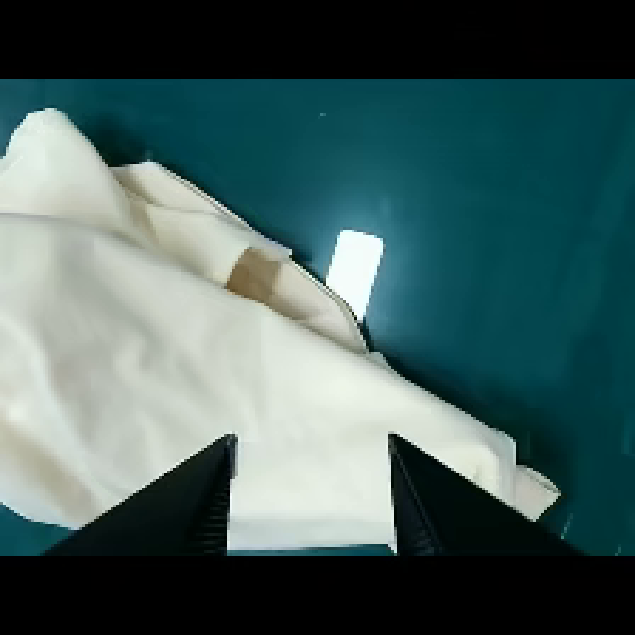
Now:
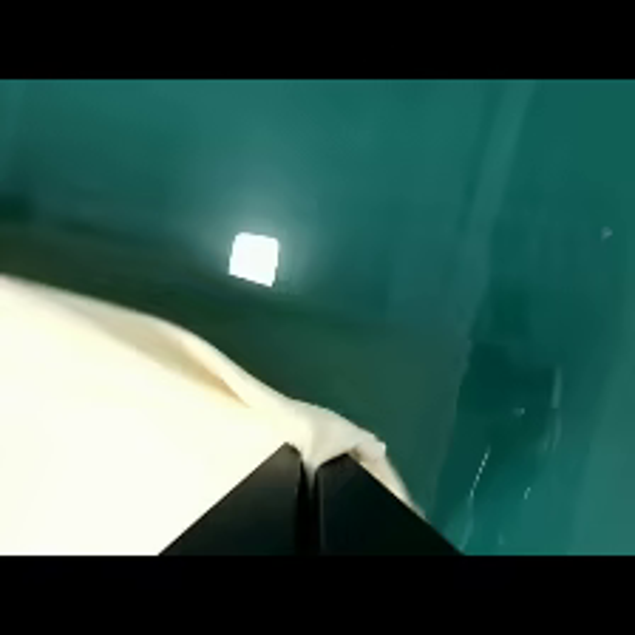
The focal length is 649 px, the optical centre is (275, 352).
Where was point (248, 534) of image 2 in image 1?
on the gripper
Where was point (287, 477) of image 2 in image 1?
on the gripper
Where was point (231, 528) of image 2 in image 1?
on the gripper
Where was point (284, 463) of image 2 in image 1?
on the gripper
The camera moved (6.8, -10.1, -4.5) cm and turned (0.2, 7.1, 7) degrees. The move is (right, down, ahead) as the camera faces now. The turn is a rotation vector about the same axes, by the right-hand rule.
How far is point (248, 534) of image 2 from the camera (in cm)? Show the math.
Same point in image 1: it moves with the camera, so can't triangulate
Depth by eye ≈ 11.0 cm
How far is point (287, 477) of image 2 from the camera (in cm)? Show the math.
Same point in image 1: it moves with the camera, so can't triangulate
Depth by eye ≈ 13.6 cm
